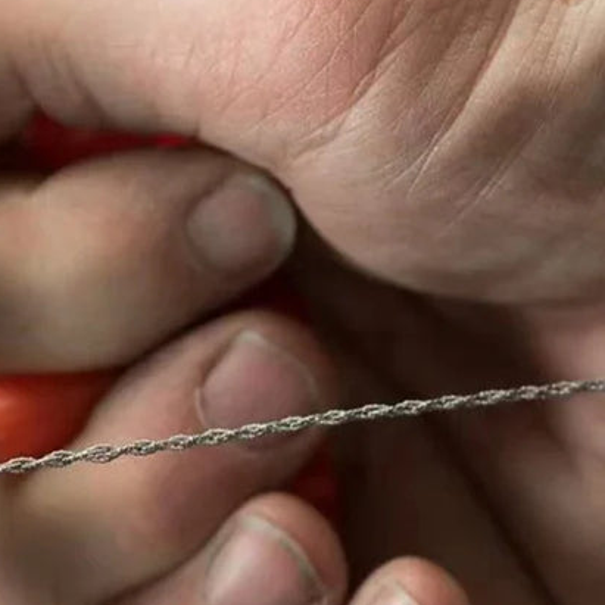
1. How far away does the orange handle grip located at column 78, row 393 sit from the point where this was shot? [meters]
around 0.308 m
